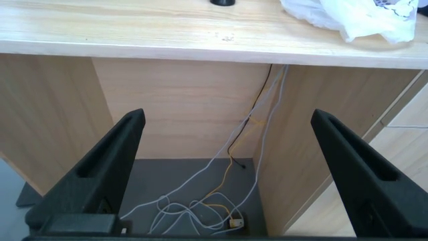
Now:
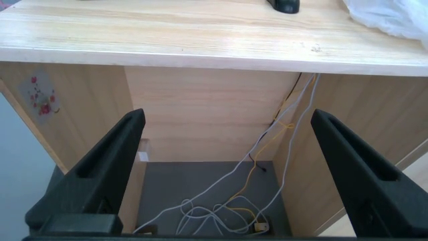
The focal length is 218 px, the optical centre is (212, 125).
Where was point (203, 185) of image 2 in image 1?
[181, 181]
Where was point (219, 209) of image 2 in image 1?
[195, 205]
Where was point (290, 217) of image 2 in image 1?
[265, 214]
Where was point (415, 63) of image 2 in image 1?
[323, 52]
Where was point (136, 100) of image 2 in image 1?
[109, 97]
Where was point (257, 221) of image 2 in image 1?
[231, 217]
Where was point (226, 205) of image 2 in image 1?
[202, 202]
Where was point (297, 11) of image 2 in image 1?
[232, 3]
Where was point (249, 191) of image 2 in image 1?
[226, 187]
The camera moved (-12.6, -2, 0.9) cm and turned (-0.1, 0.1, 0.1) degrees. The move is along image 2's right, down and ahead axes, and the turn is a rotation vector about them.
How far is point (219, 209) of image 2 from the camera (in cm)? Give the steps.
Match in image 1: (195, 205)
Lens distortion: small
Corrected for the turn = (195, 205) rotated by (0.1, -0.1, -0.1) degrees = (195, 205)
Disparity in x = 195 − 219 = -24 px
Pixels from centre = 195 − 212 = -17 px
Depth = (focal length × move right − pixels from centre × move ahead) / disparity = (218 × (-12.6) − (-17) × 0.9) / (-24) = (-2746.8 − (-15.3)) / (-24) = -2731.5 / (-24) = 113.8 cm
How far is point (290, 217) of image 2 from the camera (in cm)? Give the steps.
Match in image 1: (265, 214)
Lens distortion: small
Corrected for the turn = (265, 214) rotated by (0.1, -0.1, -0.1) degrees = (265, 213)
Disparity in x = 265 − 290 = -25 px
Pixels from centre = 265 − 212 = 53 px
Depth = (focal length × move right − pixels from centre × move ahead) / disparity = (218 × (-12.6) − 53 × 0.9) / (-25) = (-2746.8 − 47.7) / (-25) = -2794.5 / (-25) = 111.8 cm
